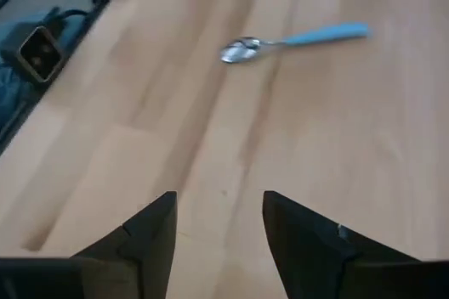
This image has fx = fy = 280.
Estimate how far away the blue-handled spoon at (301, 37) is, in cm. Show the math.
Real size: about 15.6 cm
Edge pixels: (221, 54), (366, 24)
Apparent size = sqrt((366 - 221)^2 + (54 - 24)^2) = 148 px
Distance from the camera = focal length * real size / apparent size = 280 * 15.6 / 148 = 29.5 cm
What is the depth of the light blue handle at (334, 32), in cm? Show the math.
Real size: about 8.7 cm
Edge pixels: (284, 39), (368, 28)
Apparent size = sqrt((368 - 284)^2 + (39 - 28)^2) = 85 px
Distance from the camera = focal length * real size / apparent size = 280 * 8.7 / 85 = 28.7 cm
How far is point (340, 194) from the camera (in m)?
0.213
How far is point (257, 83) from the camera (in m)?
0.272
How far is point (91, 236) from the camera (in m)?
0.221
